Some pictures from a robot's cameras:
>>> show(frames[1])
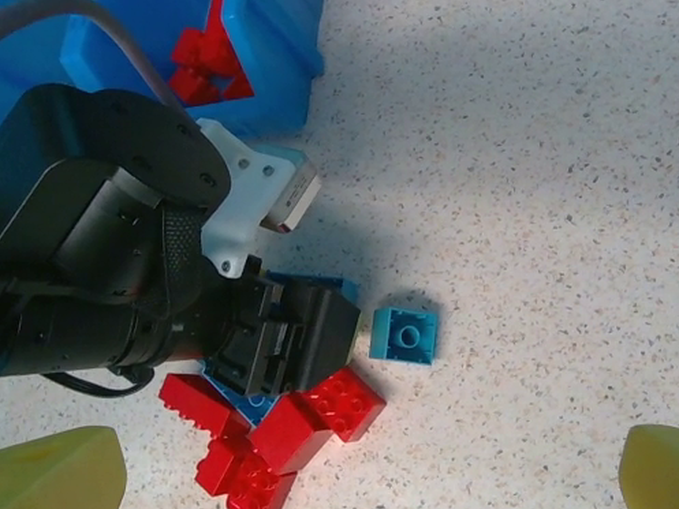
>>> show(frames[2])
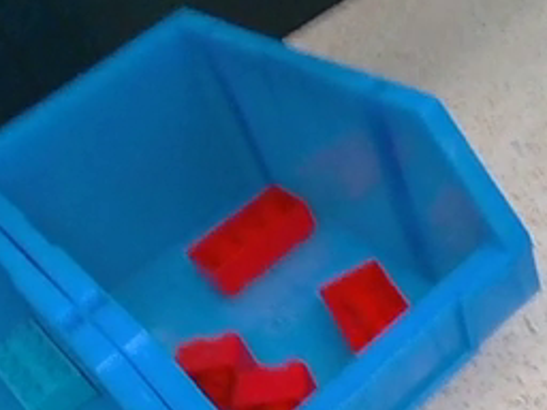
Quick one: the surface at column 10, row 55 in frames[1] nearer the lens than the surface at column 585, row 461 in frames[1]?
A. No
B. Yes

A. No

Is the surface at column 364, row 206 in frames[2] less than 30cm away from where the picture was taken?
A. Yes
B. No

B. No

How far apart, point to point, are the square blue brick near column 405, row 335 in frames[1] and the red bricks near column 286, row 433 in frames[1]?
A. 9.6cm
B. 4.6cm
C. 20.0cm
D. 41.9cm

A. 9.6cm

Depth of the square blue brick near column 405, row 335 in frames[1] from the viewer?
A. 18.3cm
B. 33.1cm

B. 33.1cm

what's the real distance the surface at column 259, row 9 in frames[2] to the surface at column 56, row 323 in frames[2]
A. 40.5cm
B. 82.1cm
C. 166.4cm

A. 40.5cm

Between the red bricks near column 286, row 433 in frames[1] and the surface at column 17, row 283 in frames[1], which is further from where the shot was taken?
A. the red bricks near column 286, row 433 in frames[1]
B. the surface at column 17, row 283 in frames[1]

A. the red bricks near column 286, row 433 in frames[1]

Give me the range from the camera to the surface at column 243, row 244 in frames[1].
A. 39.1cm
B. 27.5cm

B. 27.5cm

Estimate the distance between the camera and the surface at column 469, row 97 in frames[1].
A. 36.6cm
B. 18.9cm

A. 36.6cm

